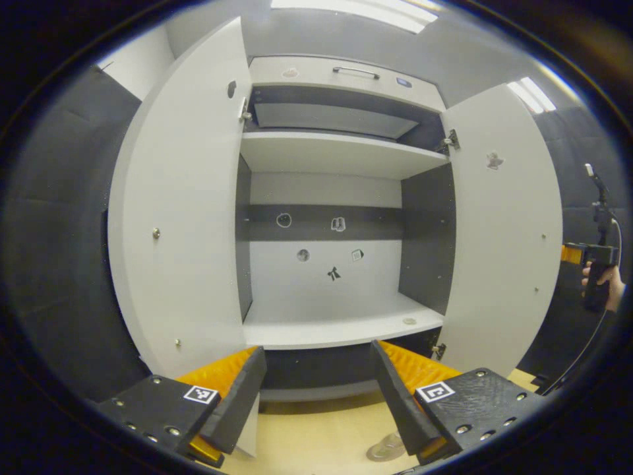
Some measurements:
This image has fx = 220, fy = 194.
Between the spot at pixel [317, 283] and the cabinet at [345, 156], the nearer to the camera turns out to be the cabinet at [345, 156].
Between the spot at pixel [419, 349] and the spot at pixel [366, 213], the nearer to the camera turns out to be the spot at pixel [419, 349].
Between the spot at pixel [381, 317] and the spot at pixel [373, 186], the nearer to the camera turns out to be the spot at pixel [381, 317].
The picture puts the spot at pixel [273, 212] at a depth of 638mm.
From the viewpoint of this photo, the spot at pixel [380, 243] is 704mm away.
